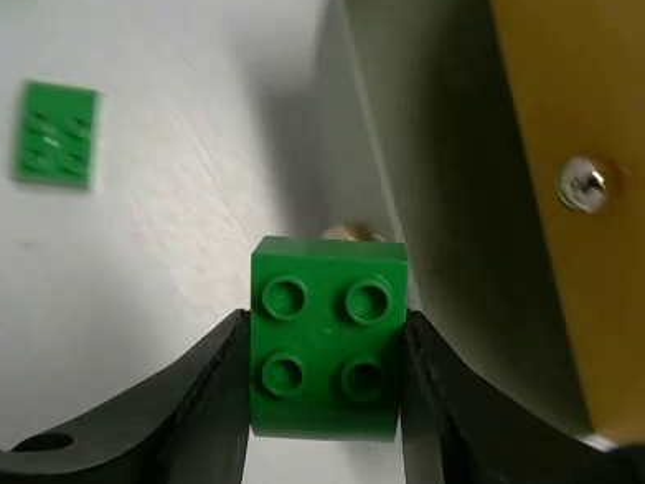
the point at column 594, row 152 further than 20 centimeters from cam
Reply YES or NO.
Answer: YES.
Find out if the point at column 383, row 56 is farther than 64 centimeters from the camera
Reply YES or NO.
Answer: NO.
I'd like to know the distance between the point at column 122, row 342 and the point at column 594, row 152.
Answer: 22.4 centimeters.
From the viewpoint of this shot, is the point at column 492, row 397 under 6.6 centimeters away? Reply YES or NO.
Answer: NO.
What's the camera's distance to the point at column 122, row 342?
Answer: 30.9 centimeters.
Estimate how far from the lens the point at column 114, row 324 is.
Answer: 30.8 centimeters.
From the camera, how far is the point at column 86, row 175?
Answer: 29.4 centimeters.
